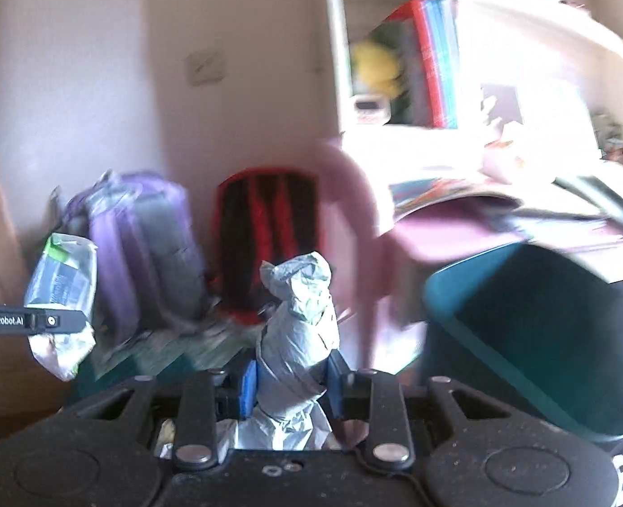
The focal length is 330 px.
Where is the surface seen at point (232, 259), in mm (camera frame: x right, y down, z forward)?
(-199, 13, 832)

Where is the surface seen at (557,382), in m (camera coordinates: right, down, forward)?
(0.303, 0.148, 0.306)

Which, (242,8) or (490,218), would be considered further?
(242,8)

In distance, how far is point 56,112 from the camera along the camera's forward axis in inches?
27.28

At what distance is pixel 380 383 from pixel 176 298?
0.78m

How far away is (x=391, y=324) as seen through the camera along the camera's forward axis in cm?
46.2

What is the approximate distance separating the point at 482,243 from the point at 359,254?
0.16 m

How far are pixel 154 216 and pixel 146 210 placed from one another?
24mm

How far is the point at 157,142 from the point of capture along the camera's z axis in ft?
2.59

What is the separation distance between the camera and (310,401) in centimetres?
12.3

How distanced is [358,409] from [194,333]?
0.80 m

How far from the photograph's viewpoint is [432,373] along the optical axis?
25.5cm

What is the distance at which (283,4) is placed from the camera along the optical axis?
0.68 m

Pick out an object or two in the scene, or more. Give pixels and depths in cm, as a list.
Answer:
- cluttered desk (503, 202): 39.9 cm
- purple backpack (143, 247): 68.6 cm
- dark teal bin (543, 346): 33.2 cm

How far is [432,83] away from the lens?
0.59 metres

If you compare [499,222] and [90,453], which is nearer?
[90,453]

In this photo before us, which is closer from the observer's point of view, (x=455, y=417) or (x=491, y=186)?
(x=455, y=417)

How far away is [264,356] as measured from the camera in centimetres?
12.5
